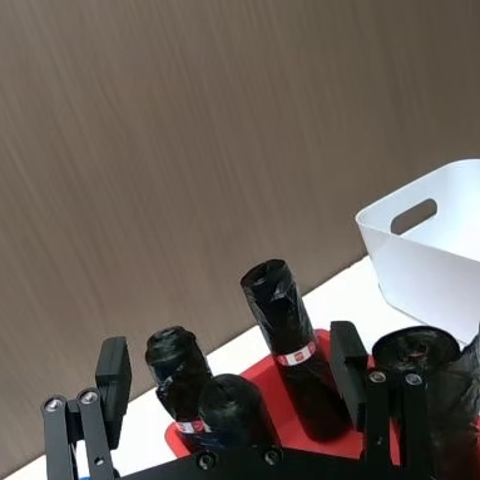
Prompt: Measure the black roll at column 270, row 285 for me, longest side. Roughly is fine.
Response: approximately 0.16 m

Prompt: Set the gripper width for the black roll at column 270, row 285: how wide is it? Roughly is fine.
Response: approximately 0.04 m

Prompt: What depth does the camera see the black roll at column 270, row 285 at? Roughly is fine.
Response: approximately 0.40 m

